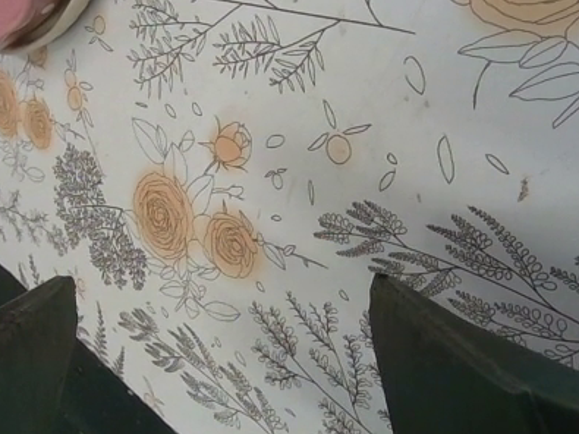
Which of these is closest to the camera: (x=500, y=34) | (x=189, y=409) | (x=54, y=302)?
(x=54, y=302)

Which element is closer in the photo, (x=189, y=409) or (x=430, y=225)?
(x=430, y=225)

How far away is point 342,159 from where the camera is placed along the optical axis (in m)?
0.183

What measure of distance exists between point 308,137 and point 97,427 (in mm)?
241

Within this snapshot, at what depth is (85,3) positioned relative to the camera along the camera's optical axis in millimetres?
242

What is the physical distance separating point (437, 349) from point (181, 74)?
0.156m

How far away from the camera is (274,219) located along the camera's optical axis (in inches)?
8.14

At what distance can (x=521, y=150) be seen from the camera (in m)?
0.150

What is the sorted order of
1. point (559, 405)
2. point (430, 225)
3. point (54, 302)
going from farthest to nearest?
1. point (430, 225)
2. point (54, 302)
3. point (559, 405)

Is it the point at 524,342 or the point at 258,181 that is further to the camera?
the point at 258,181

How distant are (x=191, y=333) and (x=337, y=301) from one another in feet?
0.278

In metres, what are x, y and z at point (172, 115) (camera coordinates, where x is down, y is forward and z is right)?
(-0.041, 0.228, -0.047)

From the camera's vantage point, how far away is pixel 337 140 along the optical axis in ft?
0.600

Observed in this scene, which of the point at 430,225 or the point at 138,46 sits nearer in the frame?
the point at 430,225

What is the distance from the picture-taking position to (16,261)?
35.2 cm

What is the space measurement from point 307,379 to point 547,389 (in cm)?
14.3

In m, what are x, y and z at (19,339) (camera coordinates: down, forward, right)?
(0.023, 0.103, -0.050)

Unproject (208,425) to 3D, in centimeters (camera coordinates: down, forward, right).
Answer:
(9.6, 26.1, -3.7)

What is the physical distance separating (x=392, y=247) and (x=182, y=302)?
0.362ft

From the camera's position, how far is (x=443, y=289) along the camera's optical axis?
17.2 cm

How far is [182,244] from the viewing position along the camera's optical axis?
0.796 feet

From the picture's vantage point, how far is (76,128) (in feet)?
0.897

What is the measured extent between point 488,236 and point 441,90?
41 mm
